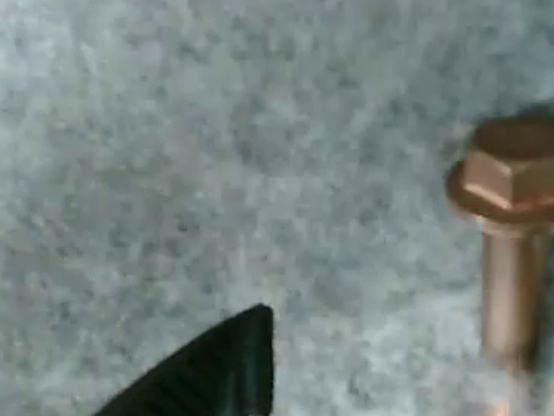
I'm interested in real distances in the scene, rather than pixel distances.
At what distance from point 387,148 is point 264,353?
0.04 m

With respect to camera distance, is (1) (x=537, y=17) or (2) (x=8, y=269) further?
(2) (x=8, y=269)

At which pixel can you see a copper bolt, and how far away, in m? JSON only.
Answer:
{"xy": [514, 274], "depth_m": 0.108}

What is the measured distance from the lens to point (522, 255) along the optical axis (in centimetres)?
10.6

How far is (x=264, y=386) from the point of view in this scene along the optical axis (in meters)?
0.12

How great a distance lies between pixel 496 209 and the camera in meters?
0.10

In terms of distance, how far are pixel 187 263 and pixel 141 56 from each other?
0.04 meters

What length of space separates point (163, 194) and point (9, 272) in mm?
40

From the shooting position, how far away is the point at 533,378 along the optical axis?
4.79 inches

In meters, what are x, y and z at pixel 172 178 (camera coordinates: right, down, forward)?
(-0.018, -0.005, 0.122)

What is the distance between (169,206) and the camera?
0.12 metres

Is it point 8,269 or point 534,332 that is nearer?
point 534,332

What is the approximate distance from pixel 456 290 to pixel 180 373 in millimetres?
47

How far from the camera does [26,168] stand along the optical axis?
0.13 m

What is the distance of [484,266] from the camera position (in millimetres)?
112

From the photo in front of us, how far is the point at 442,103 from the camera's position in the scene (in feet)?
0.33

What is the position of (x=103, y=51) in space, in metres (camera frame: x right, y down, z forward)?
(-0.028, -0.025, 0.113)
